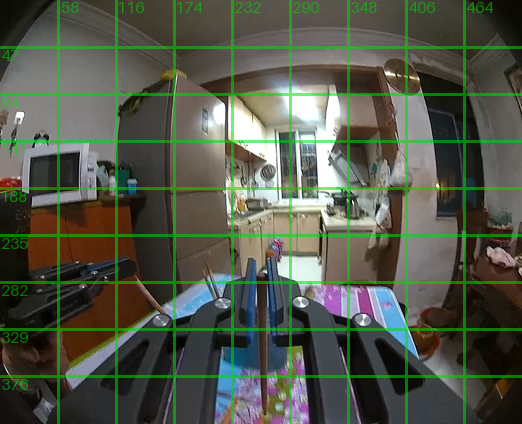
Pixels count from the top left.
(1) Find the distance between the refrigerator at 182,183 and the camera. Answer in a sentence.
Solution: The camera is 1.02 m from the refrigerator at 182,183.
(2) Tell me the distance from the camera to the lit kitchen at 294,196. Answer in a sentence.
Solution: The camera is 3.73 m from the lit kitchen at 294,196.
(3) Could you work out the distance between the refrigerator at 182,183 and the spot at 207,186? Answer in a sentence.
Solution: I'd say 0.23 m.
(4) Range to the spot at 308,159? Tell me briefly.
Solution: Roughly 3.60 m.
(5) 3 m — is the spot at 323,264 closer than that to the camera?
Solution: yes
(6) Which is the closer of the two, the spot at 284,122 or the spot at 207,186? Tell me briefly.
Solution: Looks like the spot at 207,186.
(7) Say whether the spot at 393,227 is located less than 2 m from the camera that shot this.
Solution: yes
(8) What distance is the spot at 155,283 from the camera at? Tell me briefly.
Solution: Roughly 1.06 m.
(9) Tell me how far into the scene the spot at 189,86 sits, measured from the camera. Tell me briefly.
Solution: Maybe 0.96 m.
